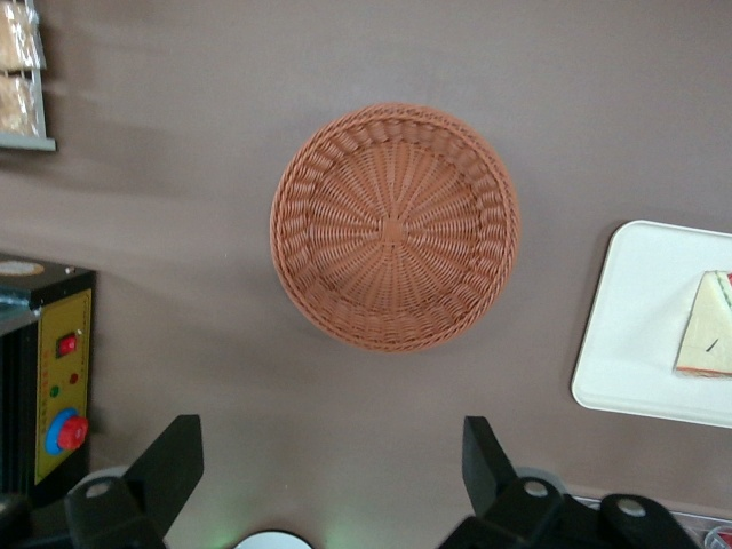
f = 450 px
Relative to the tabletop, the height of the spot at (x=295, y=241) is 3.0 centimeters.
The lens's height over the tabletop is 57.4 centimeters.
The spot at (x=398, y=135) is 2.2 centimeters above the tabletop.
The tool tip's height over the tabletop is 42.6 centimeters.
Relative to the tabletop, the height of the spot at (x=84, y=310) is 3.2 centimeters.
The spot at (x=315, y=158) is 4.3 centimeters above the tabletop.
